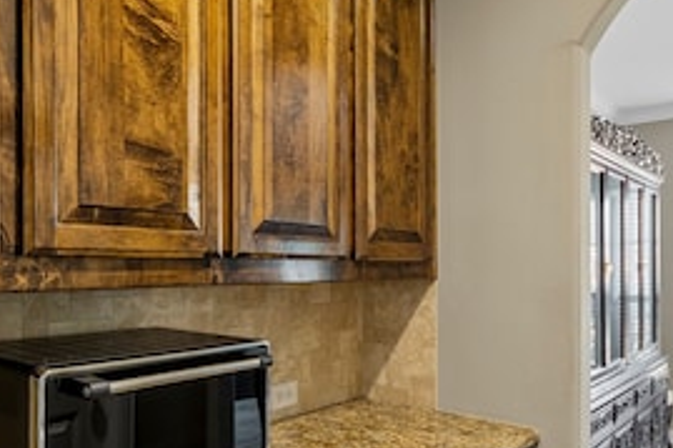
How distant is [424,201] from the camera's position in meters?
2.14

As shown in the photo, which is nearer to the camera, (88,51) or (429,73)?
(88,51)

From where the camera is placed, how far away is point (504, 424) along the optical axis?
1998 mm

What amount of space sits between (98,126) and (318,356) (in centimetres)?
129

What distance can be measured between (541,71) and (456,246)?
60 cm

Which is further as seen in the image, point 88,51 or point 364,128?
point 364,128

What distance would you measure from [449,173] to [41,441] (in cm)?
154

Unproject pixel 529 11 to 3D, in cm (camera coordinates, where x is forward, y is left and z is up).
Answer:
(200, -58, 64)

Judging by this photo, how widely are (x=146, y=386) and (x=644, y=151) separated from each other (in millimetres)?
3925

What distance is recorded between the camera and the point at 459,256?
2.13 m

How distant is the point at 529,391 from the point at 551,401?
73 millimetres

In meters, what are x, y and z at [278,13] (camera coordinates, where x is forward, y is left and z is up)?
(1.61, 0.15, 0.52)

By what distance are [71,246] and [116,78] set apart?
331mm

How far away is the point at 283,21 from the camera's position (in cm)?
162

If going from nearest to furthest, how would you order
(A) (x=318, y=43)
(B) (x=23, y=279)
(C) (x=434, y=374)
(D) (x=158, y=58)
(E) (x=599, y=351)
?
1. (B) (x=23, y=279)
2. (D) (x=158, y=58)
3. (A) (x=318, y=43)
4. (C) (x=434, y=374)
5. (E) (x=599, y=351)

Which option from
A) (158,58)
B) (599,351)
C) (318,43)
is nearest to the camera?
(158,58)

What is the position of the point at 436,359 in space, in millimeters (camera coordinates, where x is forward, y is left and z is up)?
(2187, -341, -471)

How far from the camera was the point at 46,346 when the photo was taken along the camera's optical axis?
4.04ft

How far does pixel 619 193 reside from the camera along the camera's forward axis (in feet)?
12.4

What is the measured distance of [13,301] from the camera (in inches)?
55.4

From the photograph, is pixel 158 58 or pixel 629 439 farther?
pixel 629 439

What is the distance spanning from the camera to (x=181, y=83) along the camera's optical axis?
1338mm

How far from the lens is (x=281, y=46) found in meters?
1.61
